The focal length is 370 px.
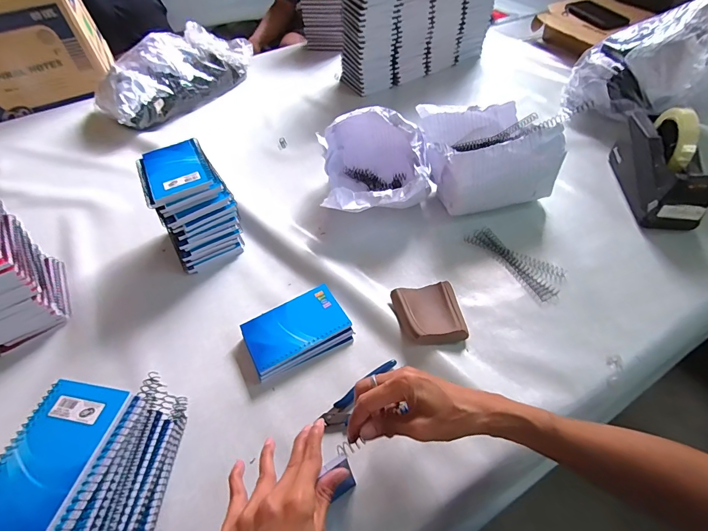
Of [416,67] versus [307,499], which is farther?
[416,67]

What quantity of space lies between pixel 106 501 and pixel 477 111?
73.0 centimetres

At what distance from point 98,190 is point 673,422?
176.2 centimetres

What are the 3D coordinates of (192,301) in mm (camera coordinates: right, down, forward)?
(-248, 55, 562)

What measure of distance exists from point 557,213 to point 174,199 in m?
0.60

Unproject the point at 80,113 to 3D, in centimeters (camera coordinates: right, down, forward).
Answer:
(-73.0, -40.5, 98.1)

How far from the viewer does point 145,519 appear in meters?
0.36

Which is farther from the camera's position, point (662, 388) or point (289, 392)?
point (662, 388)

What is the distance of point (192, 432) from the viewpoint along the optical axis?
428 mm

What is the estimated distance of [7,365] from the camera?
0.51m

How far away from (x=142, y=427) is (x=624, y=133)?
0.86 metres

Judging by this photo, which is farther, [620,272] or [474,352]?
[620,272]

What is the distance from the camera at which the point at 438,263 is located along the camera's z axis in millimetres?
569

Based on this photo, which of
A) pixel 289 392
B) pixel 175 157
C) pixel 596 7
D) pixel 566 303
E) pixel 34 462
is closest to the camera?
pixel 34 462

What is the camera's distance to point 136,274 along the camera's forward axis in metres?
0.60

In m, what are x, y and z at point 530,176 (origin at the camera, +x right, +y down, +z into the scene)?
(0.275, -0.139, 0.573)

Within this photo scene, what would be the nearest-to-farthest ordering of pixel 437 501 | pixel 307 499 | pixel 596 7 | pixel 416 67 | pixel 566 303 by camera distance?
pixel 307 499 → pixel 437 501 → pixel 566 303 → pixel 416 67 → pixel 596 7

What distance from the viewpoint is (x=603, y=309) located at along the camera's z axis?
492 millimetres

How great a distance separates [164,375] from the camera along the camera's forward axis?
477 millimetres

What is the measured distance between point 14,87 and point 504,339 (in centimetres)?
134.4

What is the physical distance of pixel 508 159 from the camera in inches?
21.88

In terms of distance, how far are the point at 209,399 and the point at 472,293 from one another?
379 millimetres

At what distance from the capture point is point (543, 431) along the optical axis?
1.007 feet
